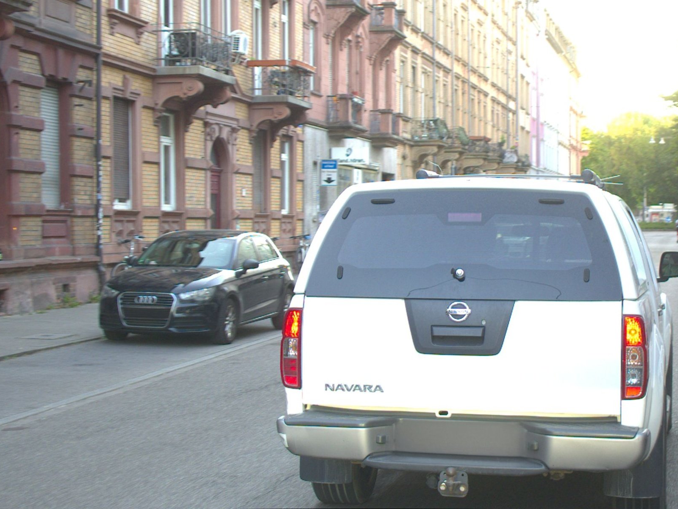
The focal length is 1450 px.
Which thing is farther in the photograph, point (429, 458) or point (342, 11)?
point (342, 11)

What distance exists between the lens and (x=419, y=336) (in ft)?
21.5

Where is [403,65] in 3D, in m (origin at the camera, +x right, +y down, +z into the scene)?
(2.31, -6.78, 52.25)

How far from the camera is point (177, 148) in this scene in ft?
99.1

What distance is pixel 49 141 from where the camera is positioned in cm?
2380

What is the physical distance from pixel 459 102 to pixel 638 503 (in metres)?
59.0

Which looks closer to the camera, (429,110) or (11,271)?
(11,271)

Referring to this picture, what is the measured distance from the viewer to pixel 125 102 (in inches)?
1058

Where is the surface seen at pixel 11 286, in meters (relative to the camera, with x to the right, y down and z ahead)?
(-4.94, 0.47, 21.95)

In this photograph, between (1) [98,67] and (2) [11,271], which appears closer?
(2) [11,271]

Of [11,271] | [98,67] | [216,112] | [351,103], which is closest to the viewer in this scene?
[11,271]

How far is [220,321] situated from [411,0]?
3727 cm

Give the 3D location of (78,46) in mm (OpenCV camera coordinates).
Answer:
(-4446, -3519, 24847)

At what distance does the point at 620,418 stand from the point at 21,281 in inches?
673

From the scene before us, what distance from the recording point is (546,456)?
644 cm

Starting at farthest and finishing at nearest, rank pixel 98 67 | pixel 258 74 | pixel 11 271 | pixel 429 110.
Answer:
pixel 429 110, pixel 258 74, pixel 98 67, pixel 11 271

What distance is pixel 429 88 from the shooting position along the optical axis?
57.6 metres

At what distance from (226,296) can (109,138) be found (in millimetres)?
8750

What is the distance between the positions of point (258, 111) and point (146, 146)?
23.3 ft

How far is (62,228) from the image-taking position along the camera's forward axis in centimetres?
2446

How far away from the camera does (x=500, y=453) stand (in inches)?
255

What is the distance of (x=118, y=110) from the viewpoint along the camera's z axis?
26.5 metres

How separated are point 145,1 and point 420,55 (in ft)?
93.5
